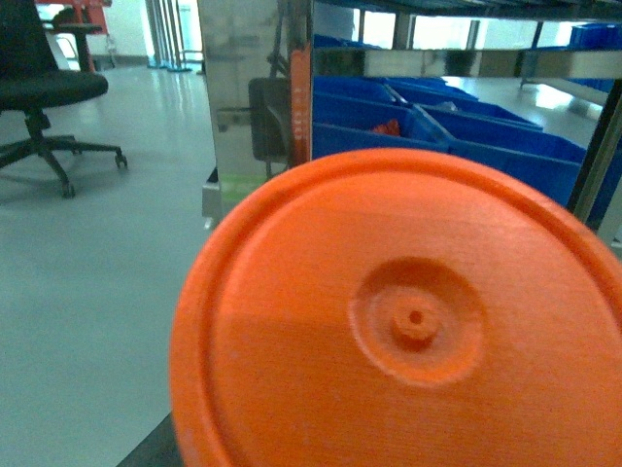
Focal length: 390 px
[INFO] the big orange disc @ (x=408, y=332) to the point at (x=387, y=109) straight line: 1.104 meters
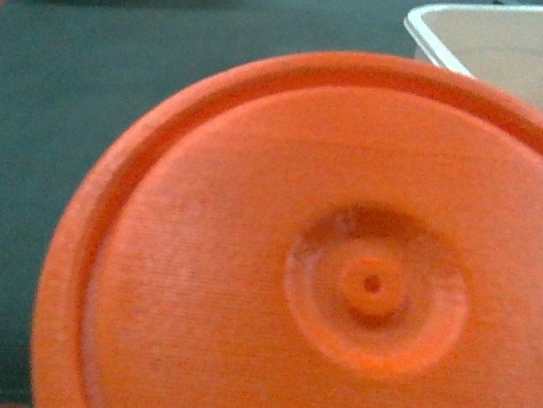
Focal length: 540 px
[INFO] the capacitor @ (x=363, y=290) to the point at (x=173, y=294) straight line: 0.026 meters
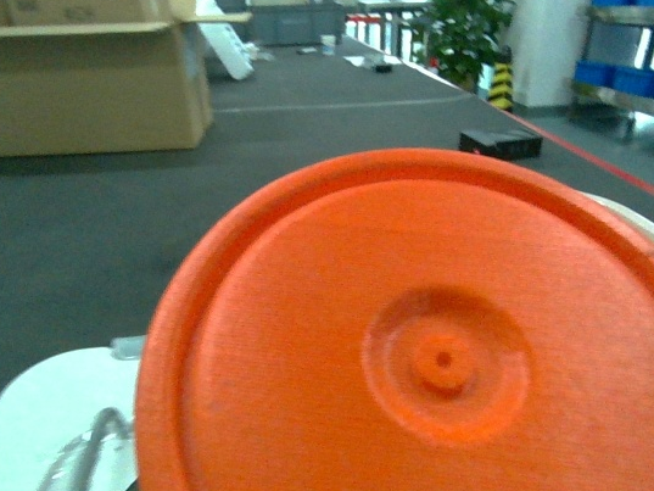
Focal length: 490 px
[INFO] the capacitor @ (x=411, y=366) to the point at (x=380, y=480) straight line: 0.016 meters
